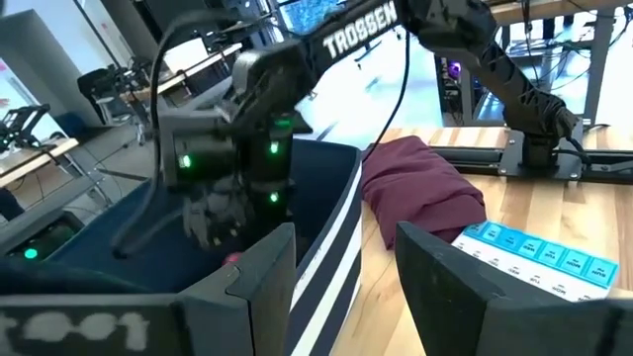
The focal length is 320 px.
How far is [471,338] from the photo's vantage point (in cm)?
6.3

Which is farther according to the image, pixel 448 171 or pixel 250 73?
pixel 448 171

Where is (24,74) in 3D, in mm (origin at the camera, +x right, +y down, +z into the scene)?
(-3998, -1449, 4302)

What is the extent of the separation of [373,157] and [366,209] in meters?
0.112

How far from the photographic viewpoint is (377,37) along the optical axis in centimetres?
33.7

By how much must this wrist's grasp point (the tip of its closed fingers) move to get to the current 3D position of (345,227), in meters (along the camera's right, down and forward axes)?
(0.021, 0.035, 0.262)

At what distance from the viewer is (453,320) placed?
6.9 centimetres

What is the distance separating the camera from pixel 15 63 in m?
4.228

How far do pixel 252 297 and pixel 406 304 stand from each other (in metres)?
0.478

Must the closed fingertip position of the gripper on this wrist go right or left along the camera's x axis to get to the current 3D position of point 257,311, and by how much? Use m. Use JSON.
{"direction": "left", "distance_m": 0.022}

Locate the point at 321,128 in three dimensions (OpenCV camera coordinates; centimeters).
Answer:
(2.8, -51.5, 309.9)

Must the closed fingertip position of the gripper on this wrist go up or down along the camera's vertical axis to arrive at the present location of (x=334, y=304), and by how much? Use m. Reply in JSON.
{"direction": "down", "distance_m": 0.138}

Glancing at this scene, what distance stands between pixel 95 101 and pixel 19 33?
113.7 centimetres

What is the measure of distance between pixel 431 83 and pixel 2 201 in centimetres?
384.9

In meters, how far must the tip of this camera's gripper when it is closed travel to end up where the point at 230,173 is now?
0.229

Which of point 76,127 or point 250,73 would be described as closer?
point 250,73

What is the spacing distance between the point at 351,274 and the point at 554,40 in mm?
3014

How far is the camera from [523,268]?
1.432 ft

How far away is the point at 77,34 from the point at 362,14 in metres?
5.465

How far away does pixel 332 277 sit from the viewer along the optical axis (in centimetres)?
36.9

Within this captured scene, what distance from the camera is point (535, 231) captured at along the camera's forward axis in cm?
51.3

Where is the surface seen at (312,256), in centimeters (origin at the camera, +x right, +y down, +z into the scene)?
(-0.6, 6.6, 28.3)

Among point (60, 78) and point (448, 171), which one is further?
point (60, 78)

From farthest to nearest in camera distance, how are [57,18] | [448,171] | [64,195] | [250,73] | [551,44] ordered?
[57,18]
[64,195]
[551,44]
[448,171]
[250,73]

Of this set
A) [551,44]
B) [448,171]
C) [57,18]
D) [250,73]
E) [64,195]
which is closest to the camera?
[250,73]

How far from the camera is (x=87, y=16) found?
13.748ft

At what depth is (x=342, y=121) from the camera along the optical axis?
10.140 feet
